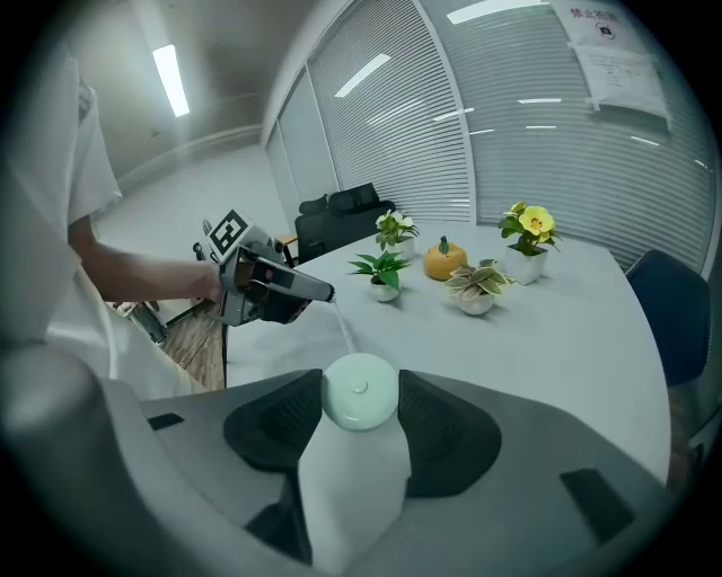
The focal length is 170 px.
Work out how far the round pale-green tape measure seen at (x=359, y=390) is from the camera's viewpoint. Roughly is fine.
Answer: It's 0.10 m away.
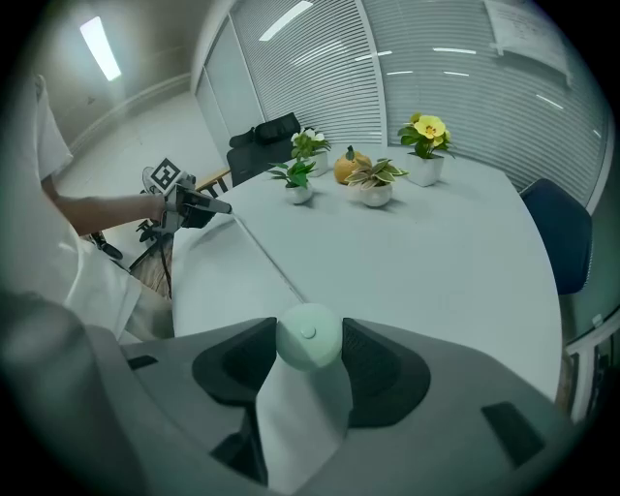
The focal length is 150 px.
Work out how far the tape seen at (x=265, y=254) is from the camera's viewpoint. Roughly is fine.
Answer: It's 0.23 m away.
